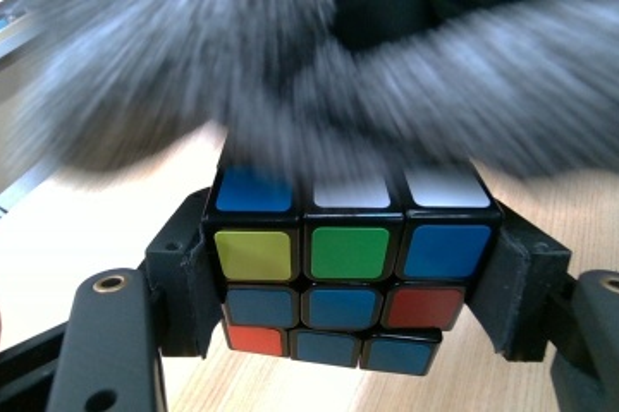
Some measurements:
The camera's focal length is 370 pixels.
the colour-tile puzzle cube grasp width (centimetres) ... 6
